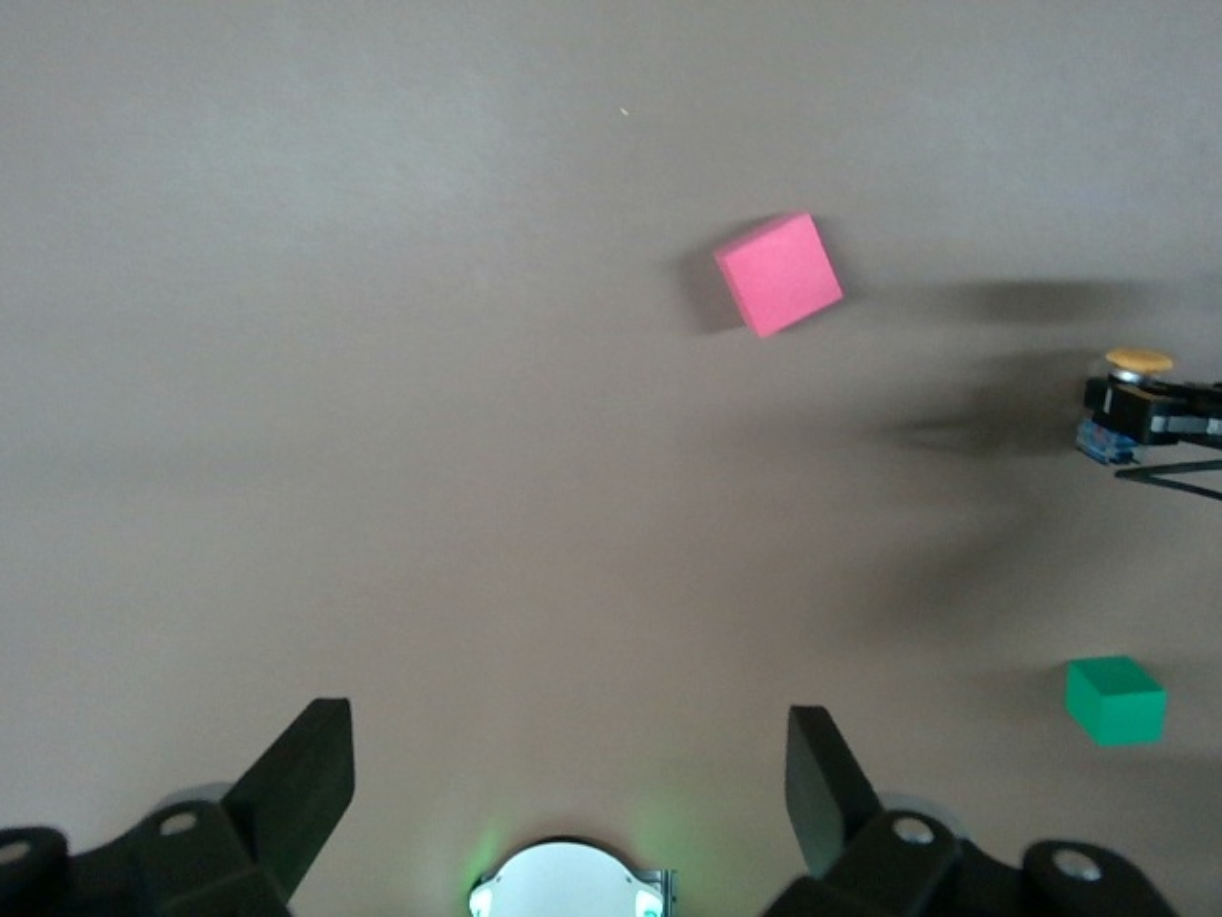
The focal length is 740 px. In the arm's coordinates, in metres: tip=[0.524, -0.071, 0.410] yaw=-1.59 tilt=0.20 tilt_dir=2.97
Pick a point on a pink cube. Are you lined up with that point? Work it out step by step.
Pink cube: pixel (778, 272)
Spot straight below the gripper: (620, 391)
Gap right in the image ≈ 0.104 m
Gap up in the image ≈ 0.088 m
Image right, in the arm's axes = (cos(yaw), sin(yaw)) = (cos(-1.59), sin(-1.59)) = (-0.019, -1.000)
Image up, in the arm's axes = (-sin(yaw), cos(yaw)) = (1.000, -0.019)
Move = gap right × image right + gap up × image up = 0.104 × (-0.019, -1.000) + 0.088 × (1.000, -0.019) = (0.086, -0.106) m
Target = tip + move = (0.524, -0.071) + (0.086, -0.106) = (0.610, -0.177) m
Length of the move = √(0.086² + (-0.106)²) = 0.136 m
Lined up (within 0.02 m)? 0.136 ≥ 0.02, so no
